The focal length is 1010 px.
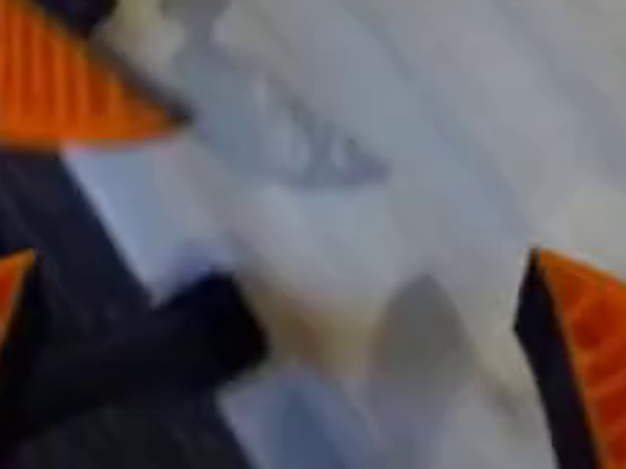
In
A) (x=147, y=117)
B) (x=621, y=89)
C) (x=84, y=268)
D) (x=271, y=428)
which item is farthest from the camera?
(x=84, y=268)

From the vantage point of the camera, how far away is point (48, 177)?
1531mm

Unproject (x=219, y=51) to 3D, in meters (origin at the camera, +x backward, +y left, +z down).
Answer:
(-0.444, 0.042, -0.081)

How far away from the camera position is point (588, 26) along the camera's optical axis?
0.39 metres

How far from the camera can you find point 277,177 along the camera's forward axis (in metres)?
0.44

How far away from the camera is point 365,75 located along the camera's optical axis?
16.55 inches

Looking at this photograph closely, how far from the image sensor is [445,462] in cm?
41.6

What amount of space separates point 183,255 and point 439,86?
137 millimetres

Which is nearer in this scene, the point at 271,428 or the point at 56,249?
the point at 271,428

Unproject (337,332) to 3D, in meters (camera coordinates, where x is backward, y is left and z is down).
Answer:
(-0.430, -0.010, 0.042)

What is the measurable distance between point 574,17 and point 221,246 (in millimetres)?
175

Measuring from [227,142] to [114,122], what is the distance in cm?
17.8

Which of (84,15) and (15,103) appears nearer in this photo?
(15,103)

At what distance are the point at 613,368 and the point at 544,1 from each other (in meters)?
0.27

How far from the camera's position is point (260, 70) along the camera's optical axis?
437 millimetres

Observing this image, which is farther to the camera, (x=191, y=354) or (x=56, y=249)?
(x=56, y=249)

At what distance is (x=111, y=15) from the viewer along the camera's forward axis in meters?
0.46

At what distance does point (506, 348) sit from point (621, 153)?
88mm

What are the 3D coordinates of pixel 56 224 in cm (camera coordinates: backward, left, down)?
(-152.7, 39.3, -1.5)

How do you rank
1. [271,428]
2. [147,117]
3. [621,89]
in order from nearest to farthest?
[147,117], [621,89], [271,428]

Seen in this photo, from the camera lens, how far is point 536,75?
0.40 m

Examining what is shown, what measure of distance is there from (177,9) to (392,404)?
198mm

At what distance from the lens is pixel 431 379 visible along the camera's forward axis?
1.367 feet
